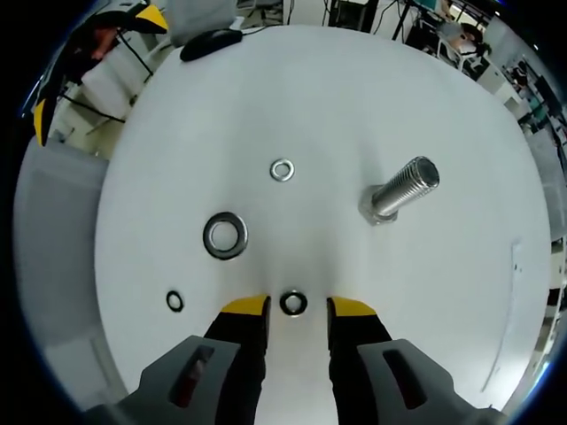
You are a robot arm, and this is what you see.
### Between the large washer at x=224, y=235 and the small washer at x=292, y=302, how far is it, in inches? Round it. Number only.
3

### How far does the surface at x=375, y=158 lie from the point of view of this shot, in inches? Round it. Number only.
6

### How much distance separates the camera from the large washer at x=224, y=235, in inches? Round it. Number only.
5

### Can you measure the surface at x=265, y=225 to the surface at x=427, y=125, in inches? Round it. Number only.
9

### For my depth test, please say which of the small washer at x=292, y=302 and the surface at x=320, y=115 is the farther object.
surface at x=320, y=115

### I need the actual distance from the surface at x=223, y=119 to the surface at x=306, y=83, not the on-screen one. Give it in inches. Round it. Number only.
4

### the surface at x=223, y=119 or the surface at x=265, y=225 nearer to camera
surface at x=265, y=225

